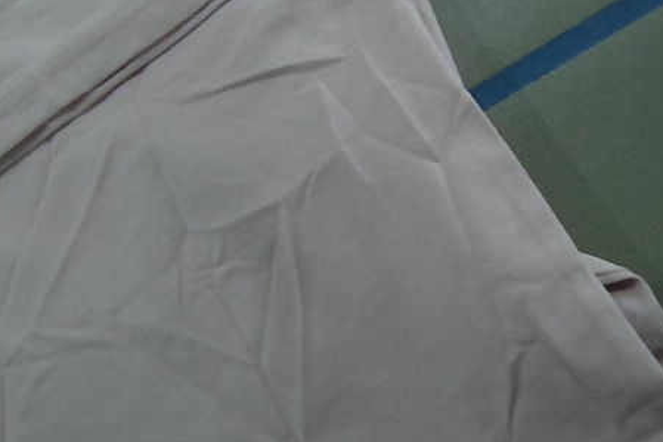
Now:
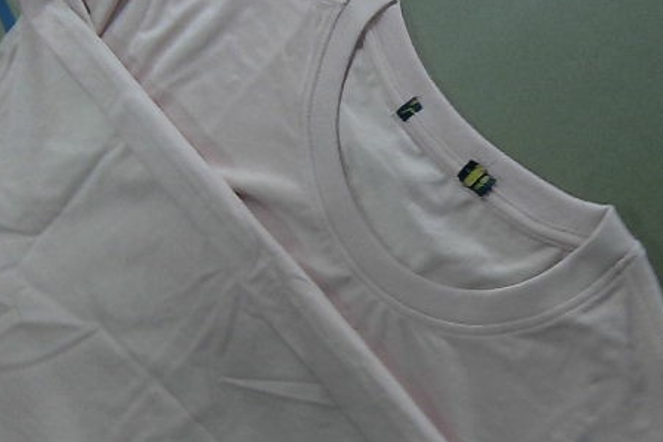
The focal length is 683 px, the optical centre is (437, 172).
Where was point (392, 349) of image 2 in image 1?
out of view
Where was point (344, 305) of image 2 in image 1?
out of view
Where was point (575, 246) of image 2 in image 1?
out of view
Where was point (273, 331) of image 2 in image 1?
out of view
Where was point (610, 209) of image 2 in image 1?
out of view
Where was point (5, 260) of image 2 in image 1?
out of view
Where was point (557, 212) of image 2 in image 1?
out of view
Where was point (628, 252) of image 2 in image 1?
out of view
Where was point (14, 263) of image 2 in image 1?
out of view
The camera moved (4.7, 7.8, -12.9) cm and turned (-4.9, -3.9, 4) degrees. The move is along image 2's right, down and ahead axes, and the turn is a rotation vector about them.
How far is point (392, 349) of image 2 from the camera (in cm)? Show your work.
Same point in image 1: out of view, so can't triangulate
Depth by eye ≈ 32.7 cm
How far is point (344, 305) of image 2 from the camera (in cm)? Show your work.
Same point in image 1: out of view, so can't triangulate
Depth by eye ≈ 33.8 cm
